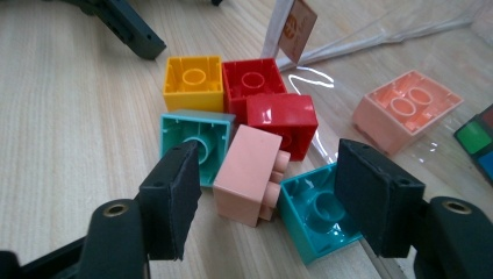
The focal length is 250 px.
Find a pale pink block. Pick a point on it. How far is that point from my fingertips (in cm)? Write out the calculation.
Where the fingertips would meet: at (266, 159), depth ≈ 11.2 cm
Pale pink block: at (247, 188), depth ≈ 9.3 cm
Forward = object depth - fingertip depth = 9.3 - 11.2 = -1.9 cm
Right of the fingertips ≈ -0.9 cm
Down from the fingertips ≈ 1.0 cm
Straight-line distance = √(forward² + right² + down²) = √((-1.9)² + (-0.9)² + 1.0²) = 2.3 cm
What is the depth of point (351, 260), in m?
0.109
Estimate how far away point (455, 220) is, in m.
0.054
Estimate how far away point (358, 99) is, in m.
0.165
